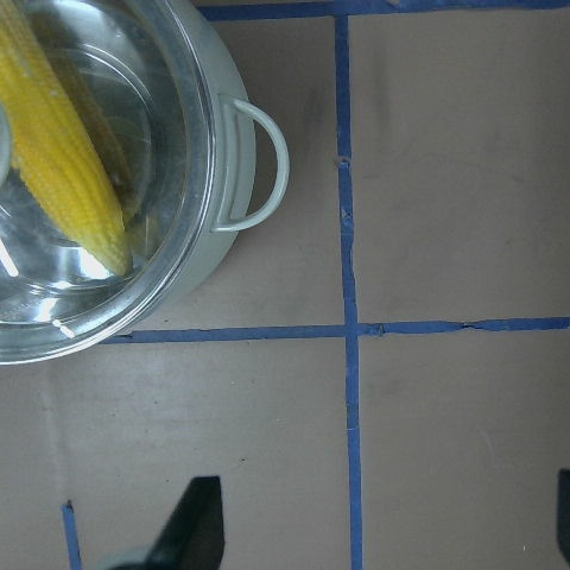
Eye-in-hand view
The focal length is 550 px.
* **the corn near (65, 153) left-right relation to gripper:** left
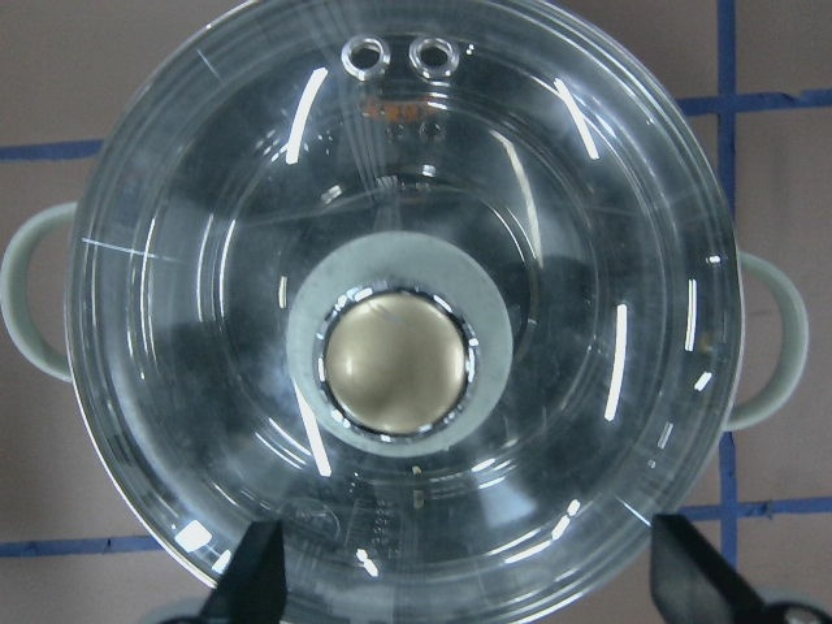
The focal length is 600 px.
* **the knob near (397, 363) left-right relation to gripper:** left
